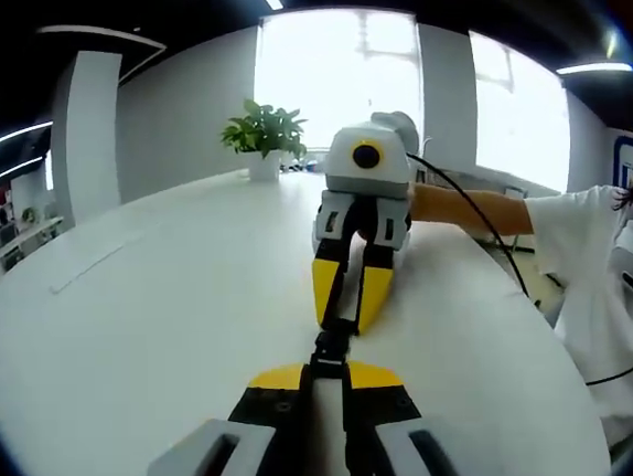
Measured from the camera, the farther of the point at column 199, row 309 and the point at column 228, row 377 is the point at column 199, row 309.
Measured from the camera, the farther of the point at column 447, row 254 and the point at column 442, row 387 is the point at column 447, row 254.
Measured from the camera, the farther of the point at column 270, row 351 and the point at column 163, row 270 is the point at column 163, row 270.
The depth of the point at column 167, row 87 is 83.4 inches.
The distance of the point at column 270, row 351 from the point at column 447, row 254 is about 9.4 inches.
